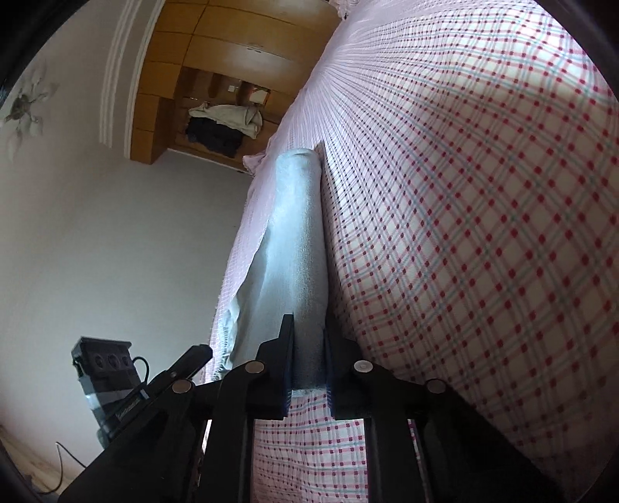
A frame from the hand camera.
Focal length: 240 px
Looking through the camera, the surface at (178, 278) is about 1.84 m away.
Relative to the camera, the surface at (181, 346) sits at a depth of 1.52 m.
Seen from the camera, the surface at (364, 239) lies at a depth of 0.11 m.
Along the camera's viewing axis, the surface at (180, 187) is 2.48 m out.
